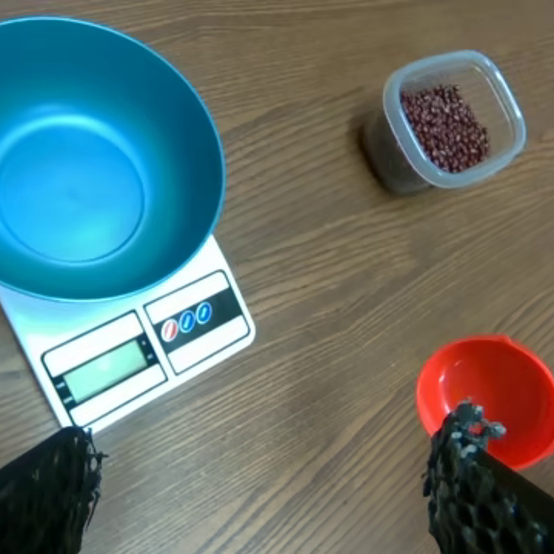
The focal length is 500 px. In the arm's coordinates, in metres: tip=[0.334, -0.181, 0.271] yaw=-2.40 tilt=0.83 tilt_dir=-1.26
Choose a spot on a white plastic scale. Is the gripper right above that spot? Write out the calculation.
White plastic scale: at (114, 351)
Spot straight below the gripper: (93, 429)
Offset right in the image ≈ 0.006 m
Offset up in the image ≈ 0.050 m
Image right, in the arm's axes = (cos(yaw), sin(yaw)) = (cos(-2.40), sin(-2.40)) = (-0.737, -0.675)
Image up, in the arm's axes = (-sin(yaw), cos(yaw)) = (0.675, -0.737)
Move = offset right × image right + offset up × image up = 0.006 × (-0.737, -0.675) + 0.050 × (0.675, -0.737) = (0.029, -0.041) m
Goal = tip + move = (0.334, -0.181) + (0.029, -0.041) = (0.363, -0.222) m
Length of the move = √(0.029² + (-0.041)²) = 0.050 m
Lined up (within 0.02 m)? 0.050 ≥ 0.02, so no
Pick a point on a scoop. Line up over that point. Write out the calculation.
Scoop: at (483, 368)
Spot straight below the gripper: (93, 429)
Offset right in the image ≈ 0.159 m
Offset up in the image ≈ 0.033 m
Image right, in the arm's axes = (cos(yaw), sin(yaw)) = (cos(-2.40), sin(-2.40)) = (-0.737, -0.675)
Image up, in the arm's axes = (-sin(yaw), cos(yaw)) = (0.675, -0.737)
Move = offset right × image right + offset up × image up = 0.159 × (-0.737, -0.675) + 0.033 × (0.675, -0.737) = (-0.095, -0.132) m
Goal = tip + move = (0.334, -0.181) + (-0.095, -0.132) = (0.239, -0.313) m
Length of the move = √((-0.095)² + (-0.132)²) = 0.163 m
Lined up before the move (within 0.02 m)? 0.163 ≥ 0.02, so no
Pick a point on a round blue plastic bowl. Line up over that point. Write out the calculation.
Round blue plastic bowl: at (62, 154)
Spot straight below the gripper: (93, 429)
Offset right in the image ≈ -0.044 m
Offset up in the image ≈ 0.174 m
Image right, in the arm's axes = (cos(yaw), sin(yaw)) = (cos(-2.40), sin(-2.40)) = (-0.737, -0.675)
Image up, in the arm's axes = (-sin(yaw), cos(yaw)) = (0.675, -0.737)
Move = offset right × image right + offset up × image up = -0.044 × (-0.737, -0.675) + 0.174 × (0.675, -0.737) = (0.150, -0.099) m
Goal = tip + move = (0.334, -0.181) + (0.150, -0.099) = (0.484, -0.280) m
Length of the move = √(0.150² + (-0.099)²) = 0.180 m
Lined up before the move (within 0.02 m)? 0.180 ≥ 0.02, so no
